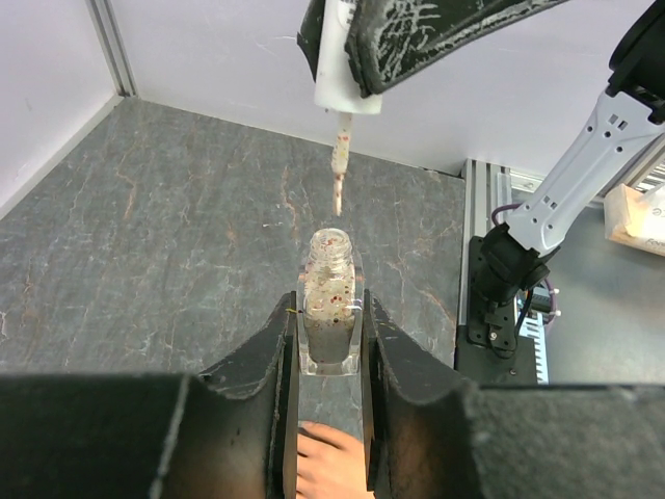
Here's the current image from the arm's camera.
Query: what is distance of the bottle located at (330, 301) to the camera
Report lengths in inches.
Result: 4.7 inches.
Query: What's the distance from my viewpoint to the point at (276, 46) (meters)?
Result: 0.729 meters.
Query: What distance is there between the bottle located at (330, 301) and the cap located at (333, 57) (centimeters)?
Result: It's about 6.5 centimeters.
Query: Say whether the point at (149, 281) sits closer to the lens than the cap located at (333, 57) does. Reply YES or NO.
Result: NO.
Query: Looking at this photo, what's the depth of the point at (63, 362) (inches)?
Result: I'd say 19.7 inches.
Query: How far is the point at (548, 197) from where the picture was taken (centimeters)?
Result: 46.5 centimeters.
